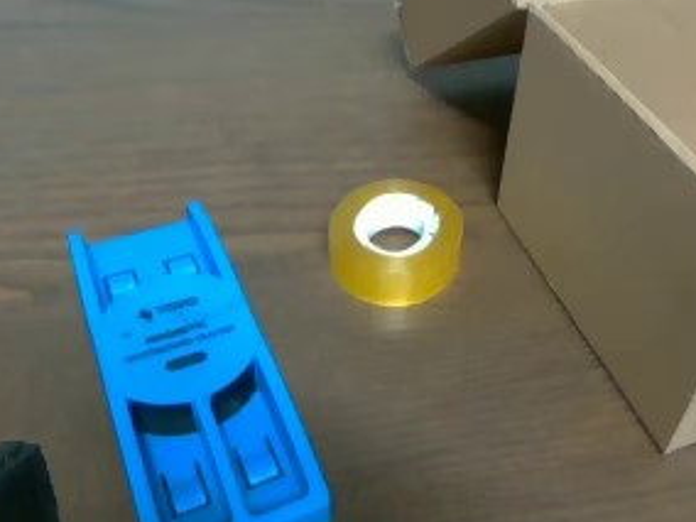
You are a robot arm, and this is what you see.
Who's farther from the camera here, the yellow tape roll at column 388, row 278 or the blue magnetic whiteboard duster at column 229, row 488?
the yellow tape roll
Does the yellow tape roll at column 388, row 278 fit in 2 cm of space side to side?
no
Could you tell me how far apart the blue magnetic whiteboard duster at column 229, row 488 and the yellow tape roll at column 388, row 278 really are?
about 10.4 cm
